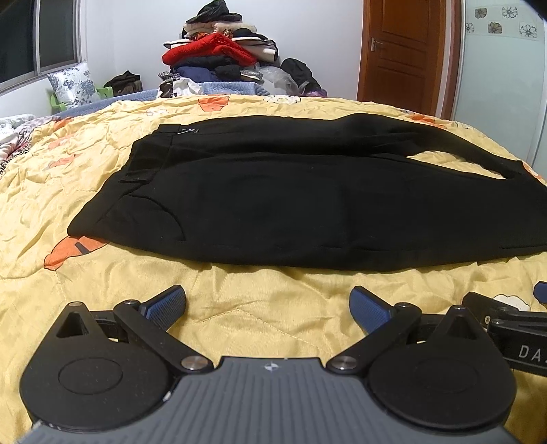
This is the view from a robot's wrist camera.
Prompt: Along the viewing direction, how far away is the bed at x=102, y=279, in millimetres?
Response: 148 millimetres.

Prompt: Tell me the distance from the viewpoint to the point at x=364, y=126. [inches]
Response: 14.5 inches, roughly.

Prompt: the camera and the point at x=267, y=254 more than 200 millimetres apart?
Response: no

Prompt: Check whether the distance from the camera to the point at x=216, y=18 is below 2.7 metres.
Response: yes

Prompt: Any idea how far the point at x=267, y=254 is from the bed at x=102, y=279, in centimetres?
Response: Straight line: 11.8 centimetres.

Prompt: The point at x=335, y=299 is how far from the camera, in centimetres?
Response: Close to 14.7 centimetres.

